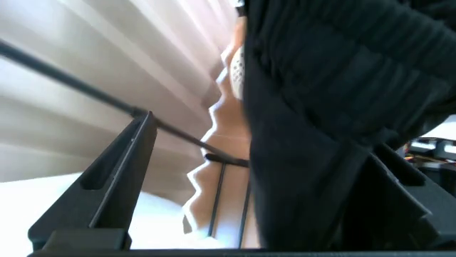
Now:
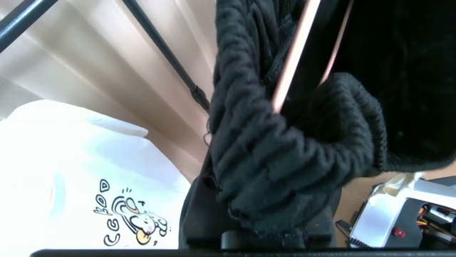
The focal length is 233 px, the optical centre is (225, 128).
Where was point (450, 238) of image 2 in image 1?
[438, 165]
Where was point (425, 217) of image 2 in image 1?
[410, 151]
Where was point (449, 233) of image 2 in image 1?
[435, 160]
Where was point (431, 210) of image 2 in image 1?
[413, 144]
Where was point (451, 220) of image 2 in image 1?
[433, 146]
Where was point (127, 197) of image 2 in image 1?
out of view
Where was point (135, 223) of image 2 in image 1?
out of view
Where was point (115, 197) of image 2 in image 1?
out of view
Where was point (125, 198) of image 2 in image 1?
out of view
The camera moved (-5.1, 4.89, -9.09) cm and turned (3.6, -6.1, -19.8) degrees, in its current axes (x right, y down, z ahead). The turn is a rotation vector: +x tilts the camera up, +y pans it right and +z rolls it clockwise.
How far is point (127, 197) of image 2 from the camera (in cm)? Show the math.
Match in image 1: out of view, so can't triangulate
Depth by eye ≈ 63.5 cm
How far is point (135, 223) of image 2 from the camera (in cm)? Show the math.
Match in image 1: out of view, so can't triangulate
Depth by eye ≈ 57.0 cm
